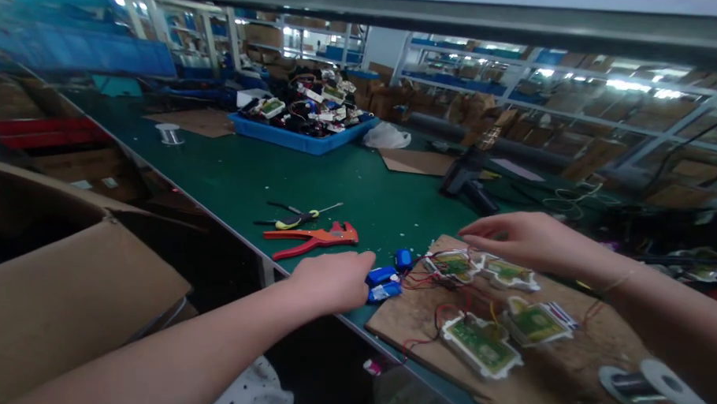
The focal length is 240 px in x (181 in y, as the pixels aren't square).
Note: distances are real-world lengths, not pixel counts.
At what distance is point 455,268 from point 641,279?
0.230 meters

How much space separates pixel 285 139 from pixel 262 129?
10.0cm

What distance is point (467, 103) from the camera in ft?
15.608

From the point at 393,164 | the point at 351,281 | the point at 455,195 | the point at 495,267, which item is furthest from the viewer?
the point at 393,164

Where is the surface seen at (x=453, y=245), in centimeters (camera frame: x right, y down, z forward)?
(18.9, 11.6, 48.7)

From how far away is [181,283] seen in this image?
1.448 ft

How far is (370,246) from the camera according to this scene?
0.472 m

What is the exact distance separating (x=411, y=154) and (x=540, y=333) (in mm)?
874

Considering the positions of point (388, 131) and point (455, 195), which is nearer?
point (455, 195)

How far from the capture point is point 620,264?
215 mm

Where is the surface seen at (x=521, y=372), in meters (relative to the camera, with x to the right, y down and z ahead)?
(0.202, 0.279, 0.274)

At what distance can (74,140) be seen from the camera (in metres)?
1.268

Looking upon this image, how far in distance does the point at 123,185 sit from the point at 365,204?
179.3cm

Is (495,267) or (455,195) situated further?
(455,195)

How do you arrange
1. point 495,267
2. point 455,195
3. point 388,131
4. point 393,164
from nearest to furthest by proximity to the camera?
point 495,267, point 455,195, point 393,164, point 388,131

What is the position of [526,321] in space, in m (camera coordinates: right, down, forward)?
(0.242, 0.227, 0.333)

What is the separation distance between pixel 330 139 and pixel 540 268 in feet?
2.567

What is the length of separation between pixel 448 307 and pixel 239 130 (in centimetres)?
98.3

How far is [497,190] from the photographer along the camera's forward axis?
867 mm

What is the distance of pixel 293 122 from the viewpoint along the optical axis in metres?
0.848

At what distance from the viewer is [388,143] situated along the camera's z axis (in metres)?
1.035

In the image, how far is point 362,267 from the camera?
0.280m
